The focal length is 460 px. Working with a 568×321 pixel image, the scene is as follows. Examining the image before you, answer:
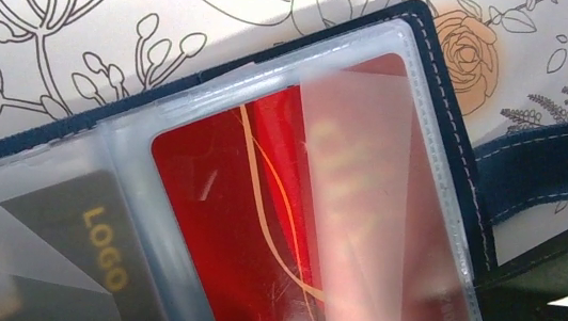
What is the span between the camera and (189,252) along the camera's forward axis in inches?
3.46

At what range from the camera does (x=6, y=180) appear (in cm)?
7.9

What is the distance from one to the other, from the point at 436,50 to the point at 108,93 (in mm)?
76

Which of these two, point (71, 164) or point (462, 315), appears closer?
point (71, 164)

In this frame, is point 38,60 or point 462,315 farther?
point 462,315

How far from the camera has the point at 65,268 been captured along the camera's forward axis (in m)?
0.080

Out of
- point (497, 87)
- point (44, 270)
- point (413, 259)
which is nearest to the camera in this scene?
point (44, 270)

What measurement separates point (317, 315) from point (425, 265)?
0.088 feet

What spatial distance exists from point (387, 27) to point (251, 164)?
42mm

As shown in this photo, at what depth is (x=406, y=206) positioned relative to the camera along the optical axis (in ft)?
0.333

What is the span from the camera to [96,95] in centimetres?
8.8

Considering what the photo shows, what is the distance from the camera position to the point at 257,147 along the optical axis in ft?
0.296

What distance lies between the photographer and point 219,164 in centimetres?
8.9

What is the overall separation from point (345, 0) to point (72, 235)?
0.078 m

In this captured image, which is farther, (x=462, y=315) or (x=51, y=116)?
(x=462, y=315)

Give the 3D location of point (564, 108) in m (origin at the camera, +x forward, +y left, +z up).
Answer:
(0.139, -0.078, 0.014)

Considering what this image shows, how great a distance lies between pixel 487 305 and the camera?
4.45 inches

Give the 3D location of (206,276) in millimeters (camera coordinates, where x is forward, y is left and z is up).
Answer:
(89, 15, -23)

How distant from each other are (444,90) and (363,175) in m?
0.035

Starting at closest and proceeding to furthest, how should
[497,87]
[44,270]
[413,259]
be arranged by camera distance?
[44,270] → [413,259] → [497,87]

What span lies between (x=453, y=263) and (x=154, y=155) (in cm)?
7.0

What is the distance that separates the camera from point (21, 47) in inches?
3.23

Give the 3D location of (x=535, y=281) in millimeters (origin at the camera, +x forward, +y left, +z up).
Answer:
(109, -56, -27)
